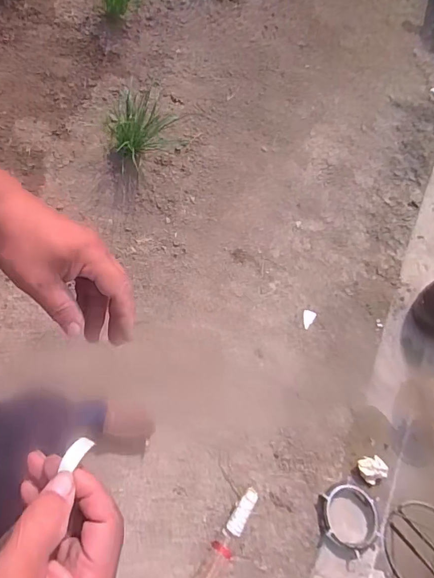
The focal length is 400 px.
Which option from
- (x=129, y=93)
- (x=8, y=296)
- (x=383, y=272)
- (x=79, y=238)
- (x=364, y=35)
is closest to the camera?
(x=79, y=238)

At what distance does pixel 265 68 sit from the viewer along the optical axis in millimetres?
1523

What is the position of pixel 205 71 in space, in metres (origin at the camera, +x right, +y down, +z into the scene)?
(-0.050, -0.876, 1.488)

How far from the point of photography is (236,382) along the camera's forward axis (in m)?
1.284

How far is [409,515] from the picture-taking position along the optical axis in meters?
1.302

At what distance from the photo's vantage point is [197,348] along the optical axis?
4.183 ft

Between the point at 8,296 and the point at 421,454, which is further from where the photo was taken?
the point at 421,454

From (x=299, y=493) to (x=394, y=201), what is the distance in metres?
0.997

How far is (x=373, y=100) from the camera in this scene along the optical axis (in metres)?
1.591

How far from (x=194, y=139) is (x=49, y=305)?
124.3cm

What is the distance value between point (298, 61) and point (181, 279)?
102.2cm

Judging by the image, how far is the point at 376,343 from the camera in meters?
1.415

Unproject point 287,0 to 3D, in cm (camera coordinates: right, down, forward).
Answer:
(29.6, -124.0, 160.8)

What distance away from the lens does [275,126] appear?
4.947ft

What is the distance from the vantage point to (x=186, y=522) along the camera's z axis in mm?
1190

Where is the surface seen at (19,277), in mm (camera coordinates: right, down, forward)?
(-157, -10, 295)

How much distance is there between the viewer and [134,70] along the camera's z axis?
1.402 metres

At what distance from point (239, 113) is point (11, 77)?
88.5 cm

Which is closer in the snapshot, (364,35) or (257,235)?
(257,235)

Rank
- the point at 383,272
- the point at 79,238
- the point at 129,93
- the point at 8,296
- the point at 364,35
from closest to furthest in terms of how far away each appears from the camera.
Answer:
the point at 79,238 → the point at 8,296 → the point at 129,93 → the point at 383,272 → the point at 364,35

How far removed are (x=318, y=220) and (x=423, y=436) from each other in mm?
703

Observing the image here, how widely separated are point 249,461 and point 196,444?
0.151m

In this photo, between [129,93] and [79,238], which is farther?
[129,93]
